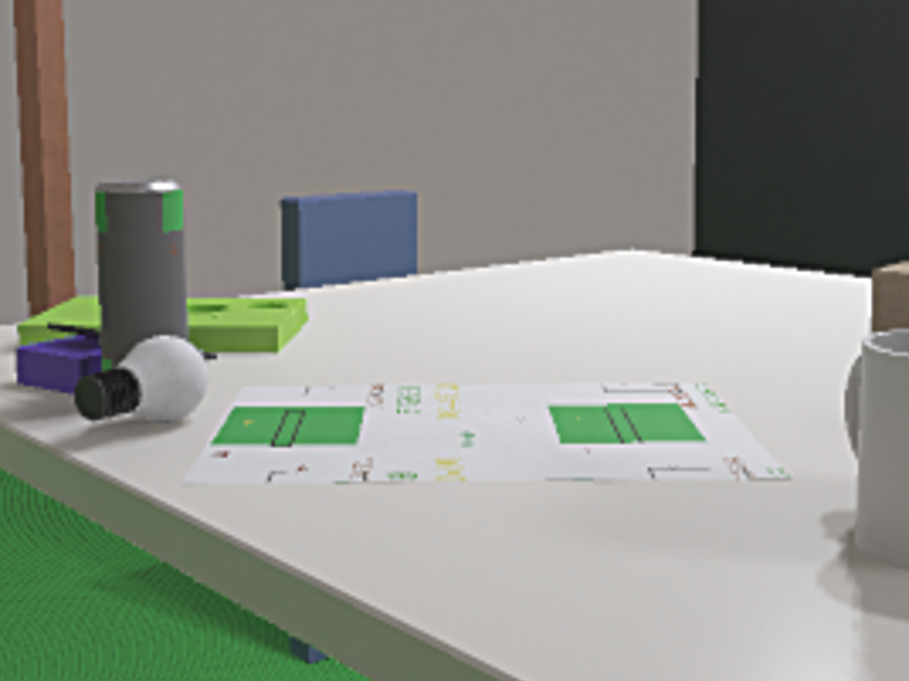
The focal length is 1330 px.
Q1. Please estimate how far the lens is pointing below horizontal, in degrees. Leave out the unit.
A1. 11

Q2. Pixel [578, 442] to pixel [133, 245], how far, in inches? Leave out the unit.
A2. 11

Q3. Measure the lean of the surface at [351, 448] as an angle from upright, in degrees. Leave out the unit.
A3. 90

